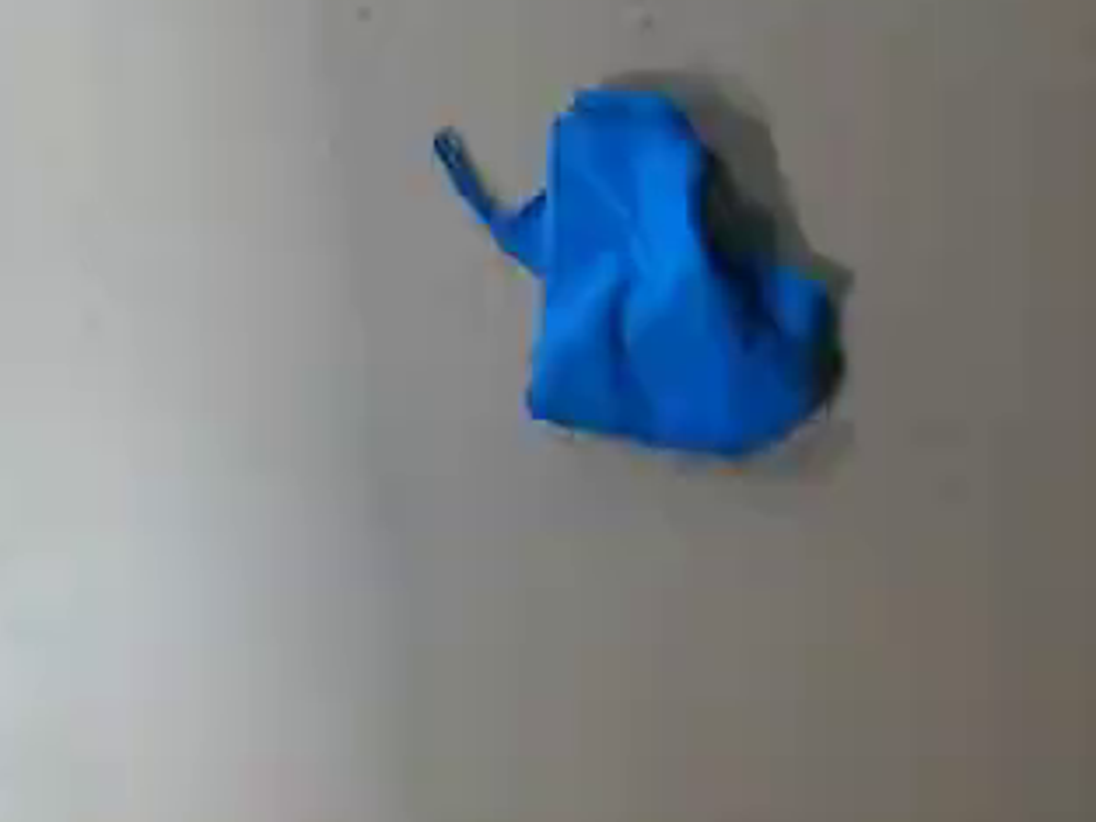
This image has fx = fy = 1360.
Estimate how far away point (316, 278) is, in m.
0.58
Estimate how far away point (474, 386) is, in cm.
59.1
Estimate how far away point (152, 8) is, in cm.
56.6
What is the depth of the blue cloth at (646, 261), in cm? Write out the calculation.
Physical span ≈ 15.5 cm
Edge pixels: (586, 94), (715, 452)
Span in the image = √((715 - 586)² + (452 - 94)²) = 381 px
Distance from the camera = focal length · physical span / span in the image = 1360 · 15.5 / 381 = 55.3 cm
